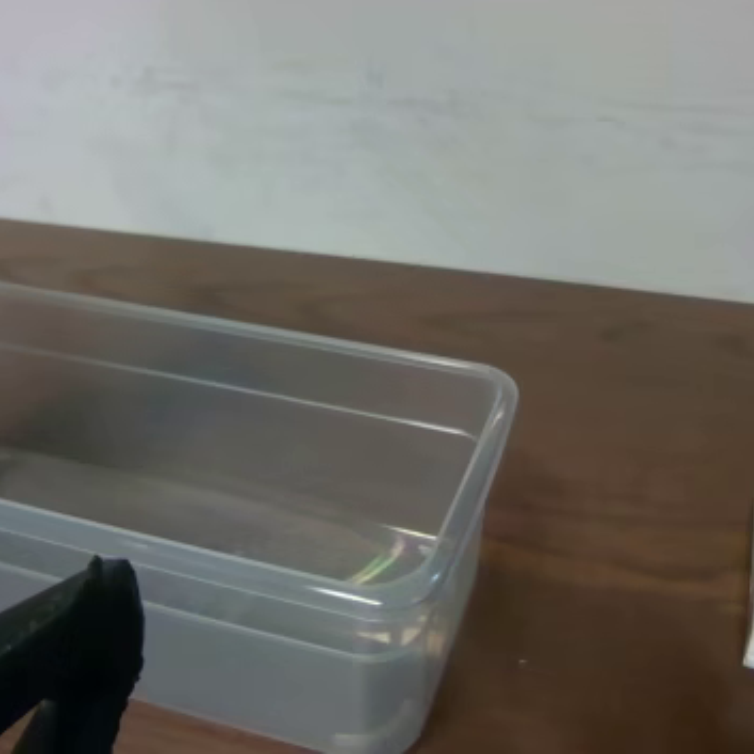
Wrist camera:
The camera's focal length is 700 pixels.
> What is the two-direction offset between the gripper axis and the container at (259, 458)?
11.4 cm to the left; 11.7 cm down
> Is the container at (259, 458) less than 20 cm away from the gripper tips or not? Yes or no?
no
